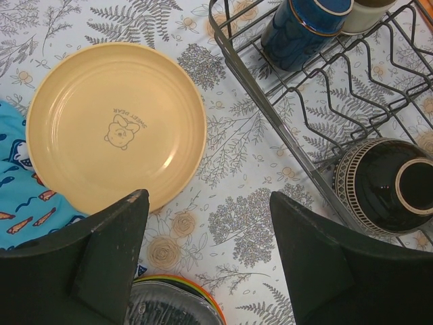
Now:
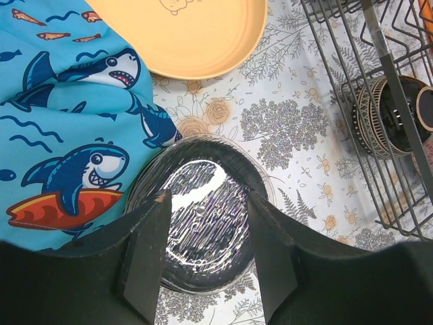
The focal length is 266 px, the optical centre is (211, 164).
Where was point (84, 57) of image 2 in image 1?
hidden
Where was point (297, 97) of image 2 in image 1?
[268, 182]
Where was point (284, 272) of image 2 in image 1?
on the gripper
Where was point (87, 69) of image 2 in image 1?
hidden
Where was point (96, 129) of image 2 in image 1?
hidden
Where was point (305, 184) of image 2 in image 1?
hidden
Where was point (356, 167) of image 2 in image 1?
hidden
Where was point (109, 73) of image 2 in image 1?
hidden
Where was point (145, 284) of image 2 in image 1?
on the gripper
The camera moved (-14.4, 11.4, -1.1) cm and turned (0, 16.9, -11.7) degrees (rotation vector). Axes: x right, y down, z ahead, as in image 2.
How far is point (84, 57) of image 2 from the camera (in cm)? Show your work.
Same point in image 1: hidden, so can't triangulate
Depth by eye ≈ 20.2 cm
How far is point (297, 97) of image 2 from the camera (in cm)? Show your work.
Same point in image 1: (268, 182)
Lens distortion: small
Corrected for the turn = (268, 182) rotated by (0, -16.9, 11.7) degrees = (184, 185)
Disparity in x = 184 − 297 = -113 px
Pixels from centre = 184 − 211 = -27 px
Depth = (focal length × move right − pixels from centre × move ahead) ÷ disparity = (266 × (-14.4) − (-27) × (-1.1)) ÷ (-113) = (-3830.4 − 29.7) ÷ (-113) = -3860.1 ÷ (-113) = 34.2 cm
